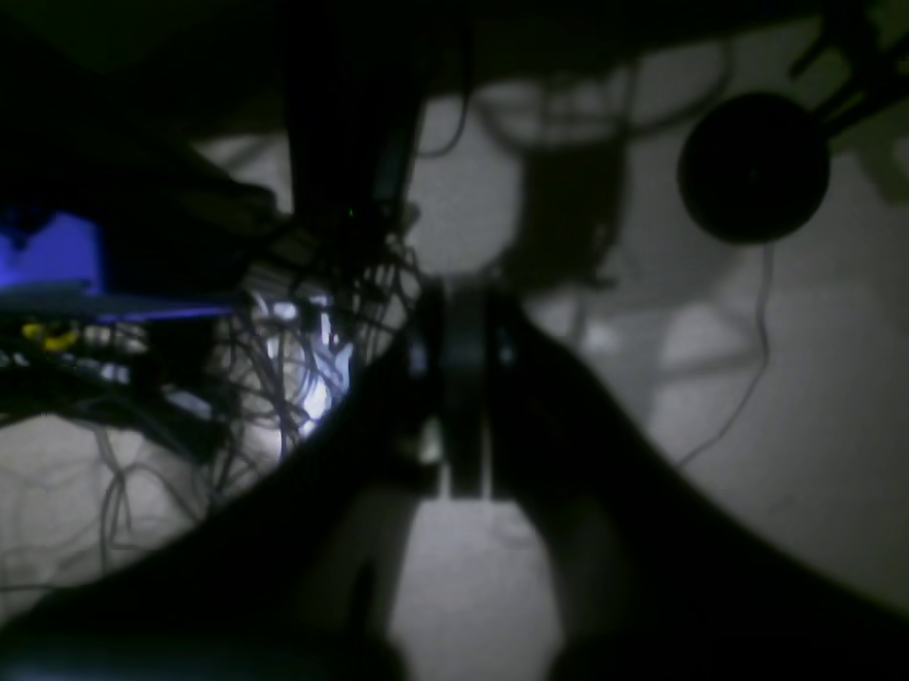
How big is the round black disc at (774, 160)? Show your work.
Actual span ≈ 17.6 cm
Edge pixels: (683, 197), (825, 140)
Apparent span = √((825 - 683)² + (197 - 140)²) = 153 px
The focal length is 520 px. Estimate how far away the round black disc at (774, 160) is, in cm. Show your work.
Distance from the camera = focal length × actual span / apparent span = 520 × 17.6 / 153 = 59.8 cm
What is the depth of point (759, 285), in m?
0.65
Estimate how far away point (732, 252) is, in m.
0.64
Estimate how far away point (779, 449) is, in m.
0.67
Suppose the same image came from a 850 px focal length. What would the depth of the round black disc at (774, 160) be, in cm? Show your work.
Distance from the camera = focal length × actual span / apparent span = 850 × 17.6 / 153 = 97.8 cm
